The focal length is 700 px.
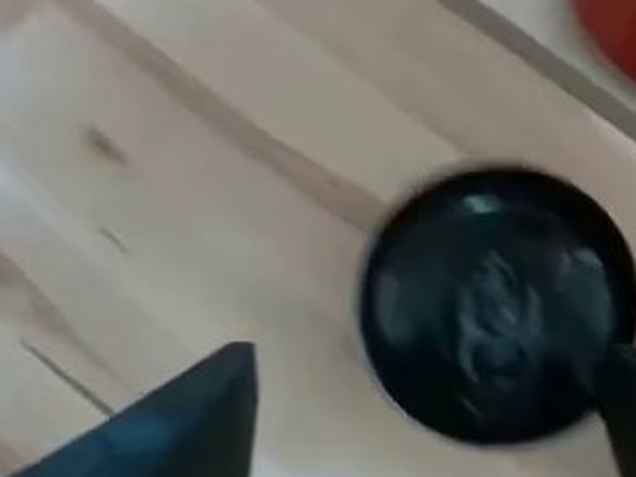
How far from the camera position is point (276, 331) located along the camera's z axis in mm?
287

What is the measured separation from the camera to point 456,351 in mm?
126

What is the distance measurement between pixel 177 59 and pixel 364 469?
192mm

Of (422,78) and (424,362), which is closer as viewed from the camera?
(424,362)

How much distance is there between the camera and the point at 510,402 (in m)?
0.123

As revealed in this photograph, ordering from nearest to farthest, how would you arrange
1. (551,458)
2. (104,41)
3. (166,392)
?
(166,392), (551,458), (104,41)

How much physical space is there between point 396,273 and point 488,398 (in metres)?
0.028

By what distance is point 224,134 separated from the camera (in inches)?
12.07

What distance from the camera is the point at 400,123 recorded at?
30.0 centimetres

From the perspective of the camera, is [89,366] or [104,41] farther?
[104,41]

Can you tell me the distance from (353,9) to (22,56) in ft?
0.486

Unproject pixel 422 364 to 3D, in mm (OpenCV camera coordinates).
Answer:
(19, 23, 127)

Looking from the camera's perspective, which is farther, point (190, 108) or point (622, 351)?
point (190, 108)

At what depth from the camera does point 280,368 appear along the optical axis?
28.4 cm

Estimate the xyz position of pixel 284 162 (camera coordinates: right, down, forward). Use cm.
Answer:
(-1.3, -3.2, 30.1)

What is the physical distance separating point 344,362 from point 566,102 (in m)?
0.146

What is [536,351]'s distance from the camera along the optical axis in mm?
124

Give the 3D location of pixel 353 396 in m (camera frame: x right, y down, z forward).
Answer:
(0.015, 0.063, 0.279)

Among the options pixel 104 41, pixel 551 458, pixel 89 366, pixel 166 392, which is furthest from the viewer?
pixel 104 41

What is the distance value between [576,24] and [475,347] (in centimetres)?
7.4

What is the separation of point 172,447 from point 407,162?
23.6cm

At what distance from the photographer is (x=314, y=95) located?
0.306 m

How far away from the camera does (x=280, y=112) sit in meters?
0.306
